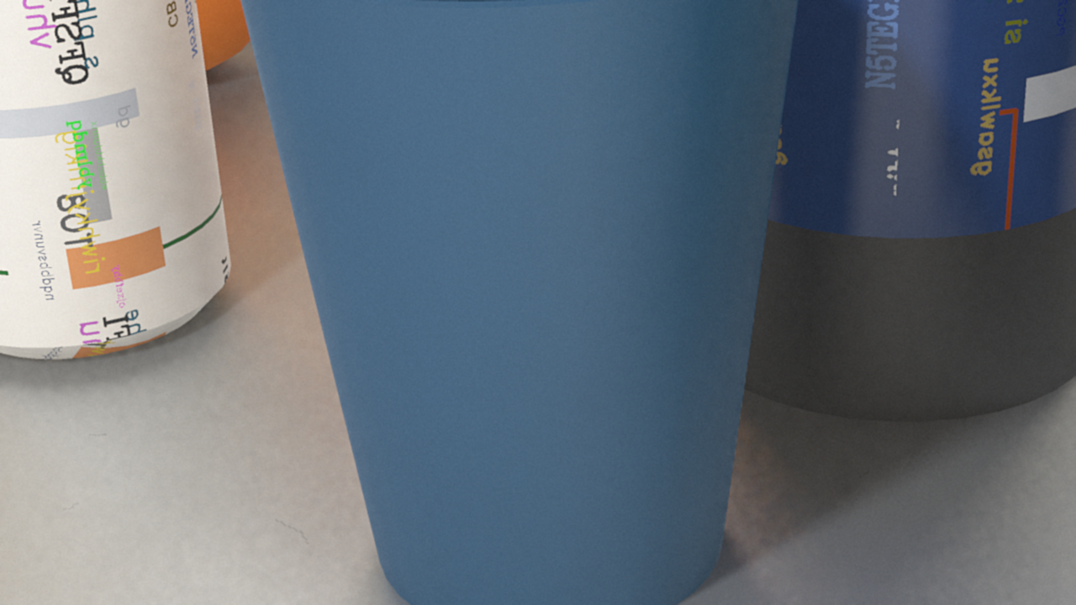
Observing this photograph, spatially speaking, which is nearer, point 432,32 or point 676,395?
point 432,32

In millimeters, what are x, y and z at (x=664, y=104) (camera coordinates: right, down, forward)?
(18, -28, 257)

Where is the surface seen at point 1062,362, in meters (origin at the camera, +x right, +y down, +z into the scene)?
(0.106, 0.012, 0.371)

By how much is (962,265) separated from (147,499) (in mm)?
162

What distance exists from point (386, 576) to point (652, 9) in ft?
0.40

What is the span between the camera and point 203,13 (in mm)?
540

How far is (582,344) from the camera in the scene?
0.27 meters

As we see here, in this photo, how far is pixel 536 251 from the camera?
0.26 meters

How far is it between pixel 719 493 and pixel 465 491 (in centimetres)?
4.7

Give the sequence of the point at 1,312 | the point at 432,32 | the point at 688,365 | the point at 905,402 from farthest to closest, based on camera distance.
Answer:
the point at 1,312
the point at 905,402
the point at 688,365
the point at 432,32

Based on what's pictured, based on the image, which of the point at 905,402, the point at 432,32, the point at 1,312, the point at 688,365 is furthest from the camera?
the point at 1,312

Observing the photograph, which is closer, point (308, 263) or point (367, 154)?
point (367, 154)

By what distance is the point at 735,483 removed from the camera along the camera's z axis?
346 millimetres

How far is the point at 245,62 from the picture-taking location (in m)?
0.59

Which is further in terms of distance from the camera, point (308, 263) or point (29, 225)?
point (29, 225)

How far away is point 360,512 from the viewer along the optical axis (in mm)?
343

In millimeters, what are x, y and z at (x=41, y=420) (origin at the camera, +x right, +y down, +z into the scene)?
(-103, 25, 381)

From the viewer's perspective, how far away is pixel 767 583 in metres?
0.32

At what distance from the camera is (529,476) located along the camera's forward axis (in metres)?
0.29

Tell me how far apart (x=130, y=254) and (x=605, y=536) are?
5.84 inches

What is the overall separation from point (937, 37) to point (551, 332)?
104 millimetres

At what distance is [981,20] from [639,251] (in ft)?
0.32

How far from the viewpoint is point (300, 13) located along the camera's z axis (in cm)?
25.7
